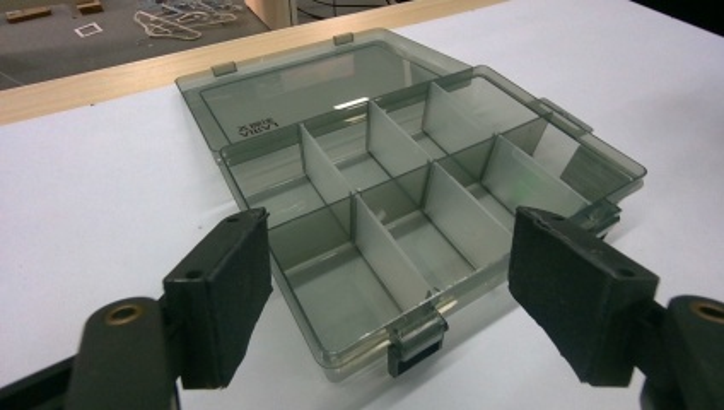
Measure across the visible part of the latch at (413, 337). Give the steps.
Real span ≈ 2.7 cm
Edges: (387, 355), (443, 318)
Apparent span = sqrt((443 - 387)^2 + (355 - 318)^2) = 67 px
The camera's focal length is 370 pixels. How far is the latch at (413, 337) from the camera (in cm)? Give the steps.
Depth = focal length * real span / apparent span = 370 * 2.7 / 67 = 14.9 cm
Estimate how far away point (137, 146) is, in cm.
26.0
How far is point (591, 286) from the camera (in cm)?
6.8
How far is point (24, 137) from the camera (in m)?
0.26
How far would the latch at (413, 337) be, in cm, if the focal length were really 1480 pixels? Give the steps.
Depth = focal length * real span / apparent span = 1480 * 2.7 / 67 = 59.6 cm
